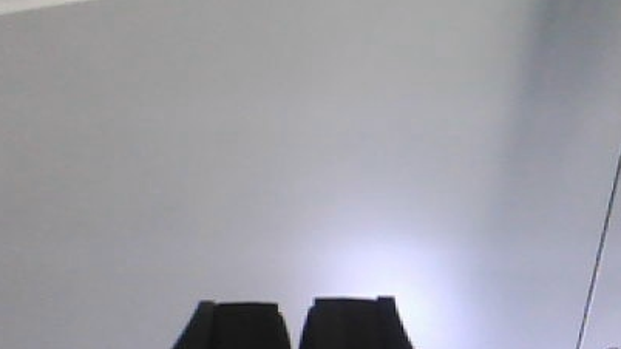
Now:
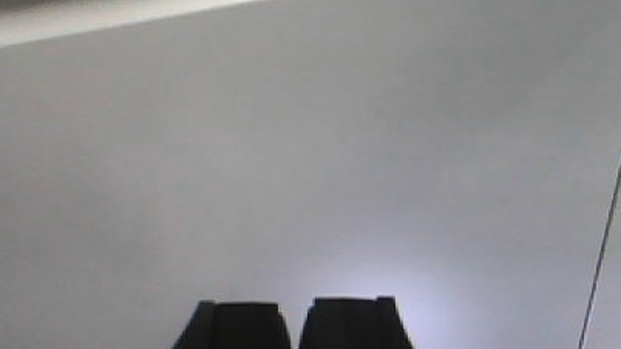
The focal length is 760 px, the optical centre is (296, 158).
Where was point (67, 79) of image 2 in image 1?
[82, 47]
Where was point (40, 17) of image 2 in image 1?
out of view
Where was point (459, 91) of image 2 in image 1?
[462, 67]
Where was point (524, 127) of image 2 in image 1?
[527, 104]
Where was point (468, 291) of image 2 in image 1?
[471, 267]
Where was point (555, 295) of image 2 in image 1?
[557, 274]
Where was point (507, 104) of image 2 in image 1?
[510, 81]
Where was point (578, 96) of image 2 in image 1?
[580, 74]
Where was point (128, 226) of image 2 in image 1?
[140, 193]
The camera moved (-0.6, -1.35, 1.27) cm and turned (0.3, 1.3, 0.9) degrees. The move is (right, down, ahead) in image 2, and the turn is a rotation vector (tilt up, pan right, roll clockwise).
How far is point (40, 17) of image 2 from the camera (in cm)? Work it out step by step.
Match in image 1: out of view, so can't triangulate
Depth ≈ 33.3 cm
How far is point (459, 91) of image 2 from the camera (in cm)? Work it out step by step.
Match in image 1: (462, 67)
Lens distortion: small
With the camera's turn undone = (462, 67) rotated by (-0.3, -1.3, -0.9) degrees = (443, 69)
Disparity in y = 69 - 91 = -22 px
Pixels from centre = 69 - 158 = -89 px
Depth = (focal length * move down - pixels from centre * move ahead) / disparity = (760 * (-1.35) - (-89) * 1.27) / (-22) = (-1026 - (-113.03)) / (-22) = -912.97 / (-22) = 41.5 cm
